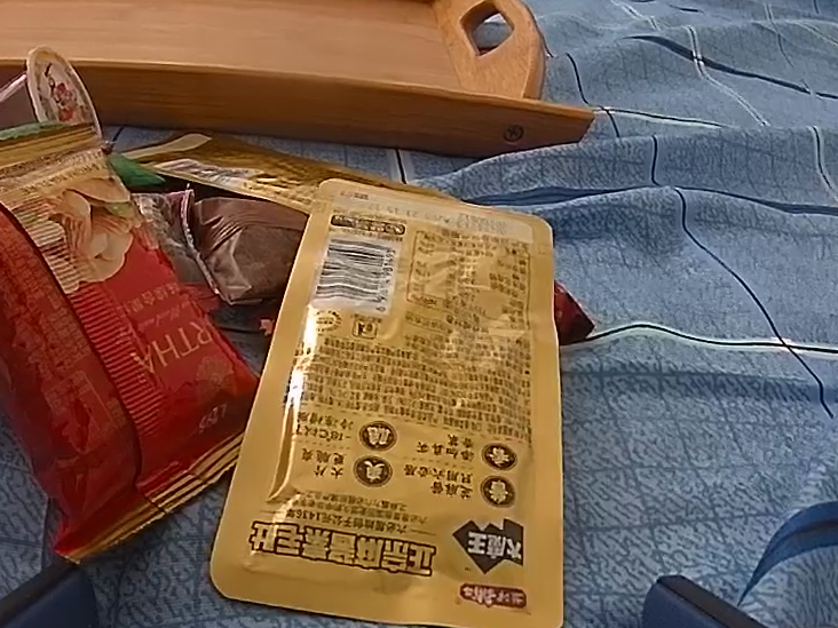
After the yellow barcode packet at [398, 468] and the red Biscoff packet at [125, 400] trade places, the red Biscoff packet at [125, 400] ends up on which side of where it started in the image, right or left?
right
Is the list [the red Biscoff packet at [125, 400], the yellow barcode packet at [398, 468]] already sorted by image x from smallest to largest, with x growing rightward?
yes
